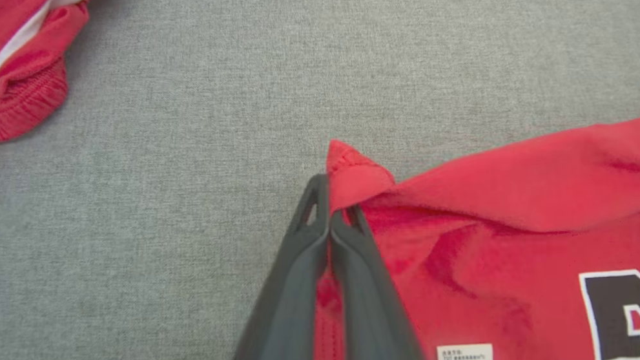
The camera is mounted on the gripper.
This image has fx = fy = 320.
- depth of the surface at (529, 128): 0.177 m
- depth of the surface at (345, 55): 0.185 m
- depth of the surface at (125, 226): 0.155 m
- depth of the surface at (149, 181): 0.161 m
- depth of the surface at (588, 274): 0.163 m
